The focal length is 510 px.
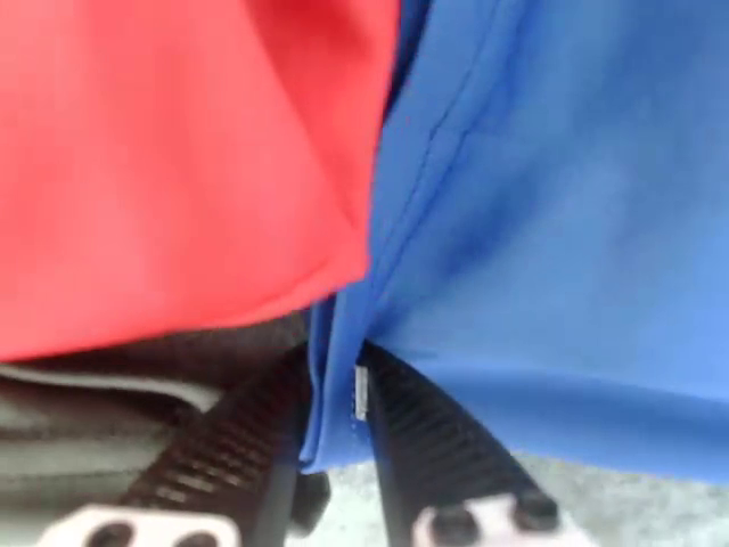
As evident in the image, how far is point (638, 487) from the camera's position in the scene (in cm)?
14.6

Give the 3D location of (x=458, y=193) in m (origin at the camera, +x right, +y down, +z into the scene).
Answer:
(0.021, -0.018, 0.113)

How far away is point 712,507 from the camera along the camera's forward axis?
15.2 centimetres

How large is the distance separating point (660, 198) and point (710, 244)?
0.050ft

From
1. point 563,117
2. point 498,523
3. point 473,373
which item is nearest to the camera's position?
point 498,523

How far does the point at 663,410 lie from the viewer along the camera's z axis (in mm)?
132

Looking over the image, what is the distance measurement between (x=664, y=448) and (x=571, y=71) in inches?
3.76

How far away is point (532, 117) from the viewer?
105 millimetres

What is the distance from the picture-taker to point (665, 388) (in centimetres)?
12.9

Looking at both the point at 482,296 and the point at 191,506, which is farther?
the point at 482,296

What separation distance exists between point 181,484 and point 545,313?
0.281 ft

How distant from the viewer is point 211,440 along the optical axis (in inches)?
3.64

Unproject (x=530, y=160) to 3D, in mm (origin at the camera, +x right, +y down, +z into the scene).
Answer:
(36, -24, 108)

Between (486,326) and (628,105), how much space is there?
56 mm

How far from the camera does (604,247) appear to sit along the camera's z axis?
114 mm

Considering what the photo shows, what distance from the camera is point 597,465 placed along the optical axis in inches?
5.14

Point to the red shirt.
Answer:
(171,158)
